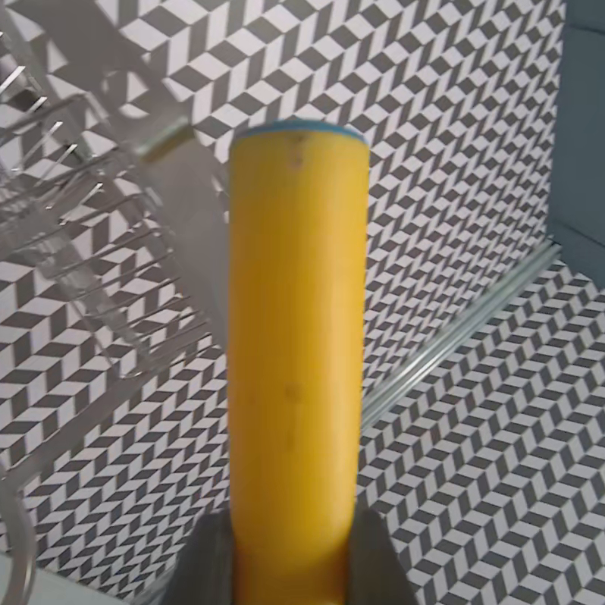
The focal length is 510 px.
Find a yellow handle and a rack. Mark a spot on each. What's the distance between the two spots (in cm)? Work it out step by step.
Yellow handle: pixel (299, 164), depth ≈ 7.4 cm
Rack: pixel (47, 158), depth ≈ 42.6 cm
Difference across the image ≈ 18.4 cm
Depth difference = 42.6 - 7.4 = 35.2 cm
Straight-line distance = √(difference across the image² + depth difference²) = √(18.4² + 35.2²) = 39.7 cm
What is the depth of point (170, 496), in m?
0.75
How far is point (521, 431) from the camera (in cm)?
80.8
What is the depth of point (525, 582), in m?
0.69
